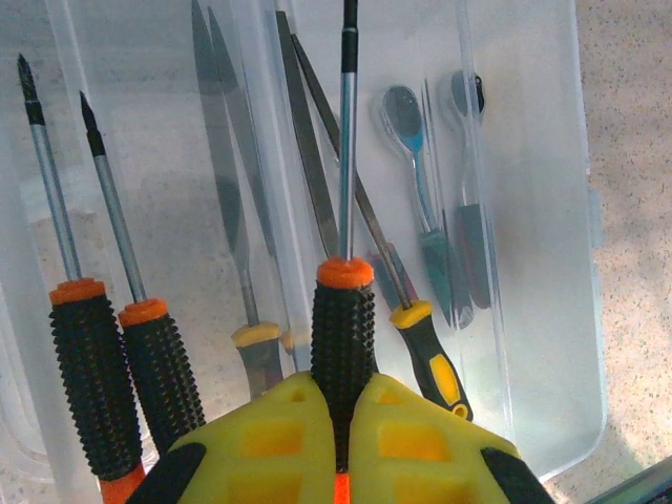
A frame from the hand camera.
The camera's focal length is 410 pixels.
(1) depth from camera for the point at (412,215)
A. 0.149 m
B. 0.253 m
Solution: B
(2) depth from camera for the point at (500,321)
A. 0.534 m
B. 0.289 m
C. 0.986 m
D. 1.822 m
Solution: B
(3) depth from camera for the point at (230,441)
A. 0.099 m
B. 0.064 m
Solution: B
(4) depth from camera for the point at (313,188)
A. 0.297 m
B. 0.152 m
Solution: B
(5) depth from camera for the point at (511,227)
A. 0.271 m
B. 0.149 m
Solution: A
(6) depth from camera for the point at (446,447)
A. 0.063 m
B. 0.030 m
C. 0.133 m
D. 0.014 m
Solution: A
